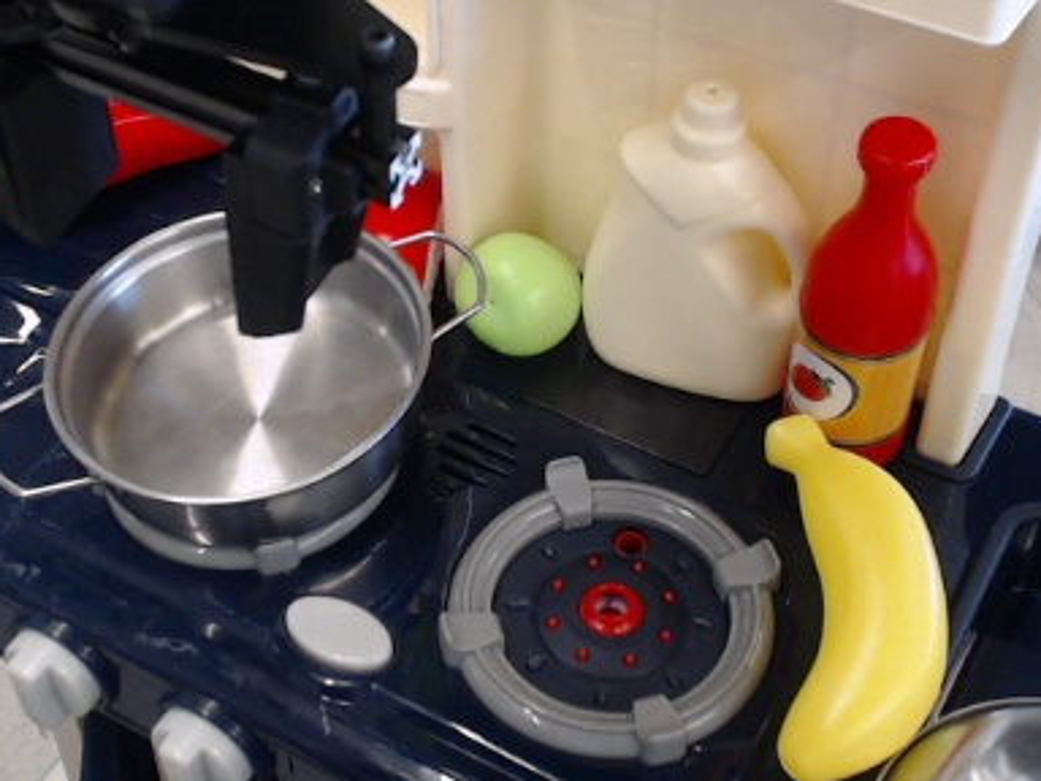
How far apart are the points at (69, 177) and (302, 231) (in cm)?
7.1
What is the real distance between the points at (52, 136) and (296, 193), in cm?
6.9
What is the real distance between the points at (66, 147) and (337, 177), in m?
0.072
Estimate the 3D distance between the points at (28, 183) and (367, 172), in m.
0.078
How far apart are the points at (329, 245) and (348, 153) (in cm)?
4.2
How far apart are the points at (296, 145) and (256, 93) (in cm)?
1.8
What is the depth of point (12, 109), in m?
0.290
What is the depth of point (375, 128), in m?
0.258
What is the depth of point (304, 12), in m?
0.254
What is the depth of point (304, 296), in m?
0.284
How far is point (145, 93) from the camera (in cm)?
27.4
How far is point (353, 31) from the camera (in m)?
0.252
